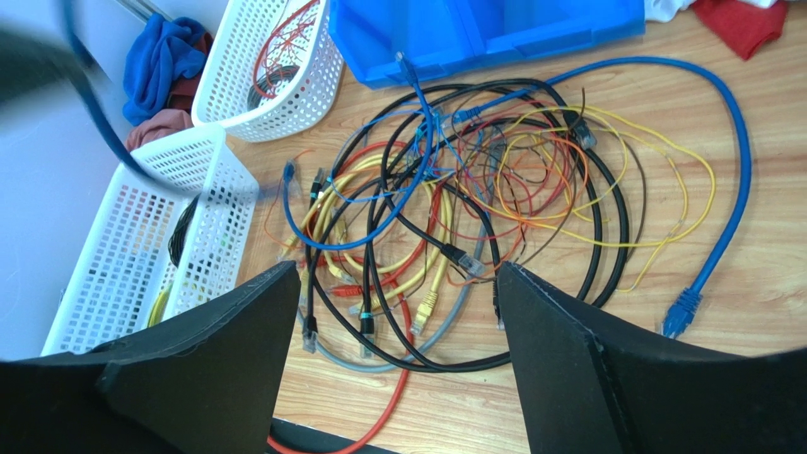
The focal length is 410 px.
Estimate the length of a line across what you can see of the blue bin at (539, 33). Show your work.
Actual span ≈ 27.2 cm
Opposite edges: (336, 44), (598, 44)
Apparent span = 598 − 336 = 262 px
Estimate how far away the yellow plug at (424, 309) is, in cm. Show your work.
Actual span ≈ 4.4 cm
Opposite edges: (413, 333), (434, 291)
Apparent span = √((434 − 413)² + (333 − 291)²) = 47 px
Distance = focal length × actual span / apparent span = 410 × 4.4 / 47 = 38.4 cm
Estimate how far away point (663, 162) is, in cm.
33.4
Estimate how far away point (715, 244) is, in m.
0.278
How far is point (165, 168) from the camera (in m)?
0.633
